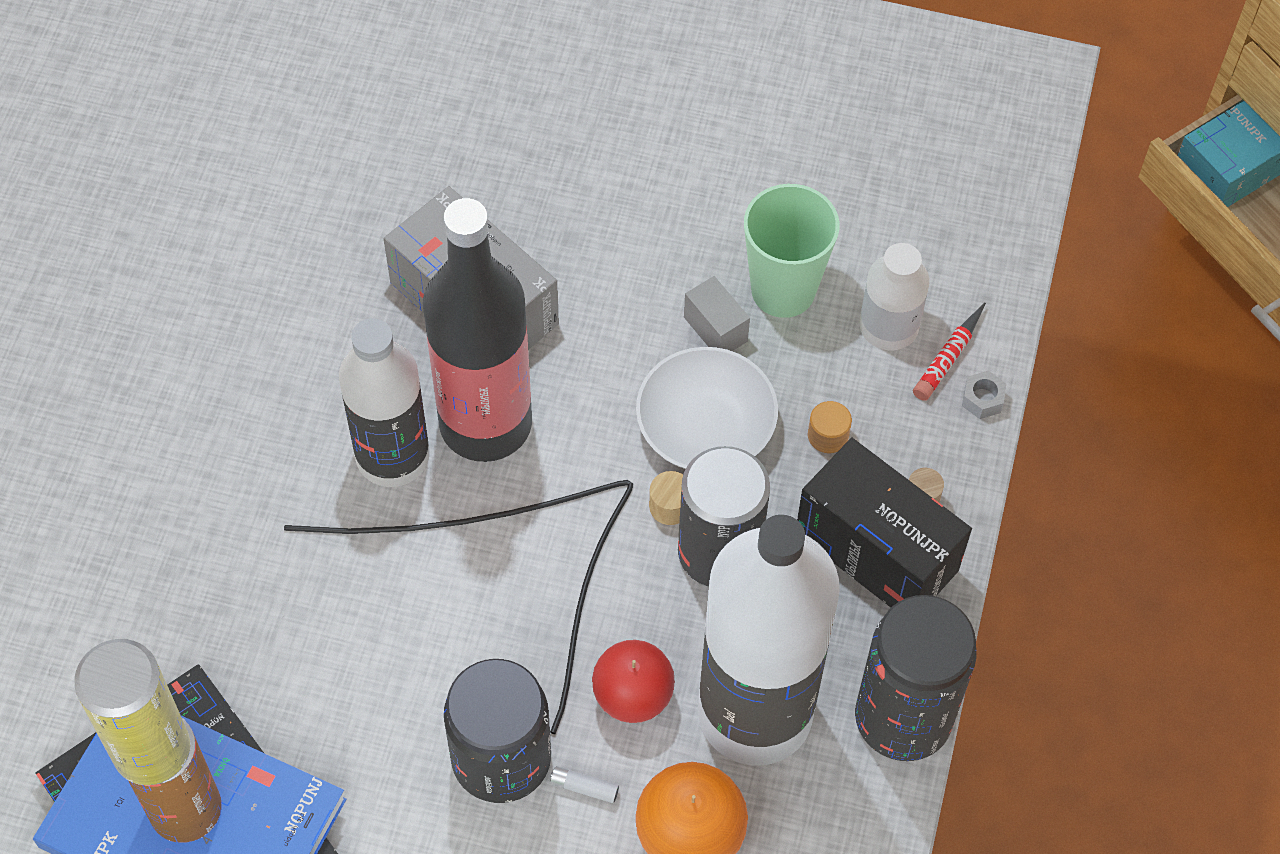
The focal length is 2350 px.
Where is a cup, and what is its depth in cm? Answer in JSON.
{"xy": [788, 237], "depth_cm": 195.1}
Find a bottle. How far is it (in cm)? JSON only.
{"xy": [894, 298], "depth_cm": 188.0}
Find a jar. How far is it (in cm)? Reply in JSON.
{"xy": [498, 730], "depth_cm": 166.5}
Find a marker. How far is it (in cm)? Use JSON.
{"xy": [946, 357], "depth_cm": 192.6}
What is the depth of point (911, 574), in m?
1.765
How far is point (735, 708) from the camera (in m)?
1.684
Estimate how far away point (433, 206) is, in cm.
192.2
